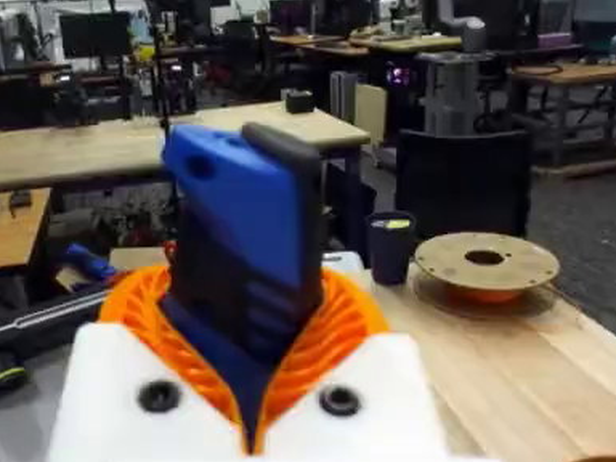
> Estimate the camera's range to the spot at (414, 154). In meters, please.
1.98
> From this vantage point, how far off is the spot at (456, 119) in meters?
4.23
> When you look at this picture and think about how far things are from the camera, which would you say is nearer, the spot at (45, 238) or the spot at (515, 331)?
spot at (515, 331)
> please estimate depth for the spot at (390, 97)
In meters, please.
4.69
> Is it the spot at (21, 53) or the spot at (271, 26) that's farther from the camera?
spot at (271, 26)
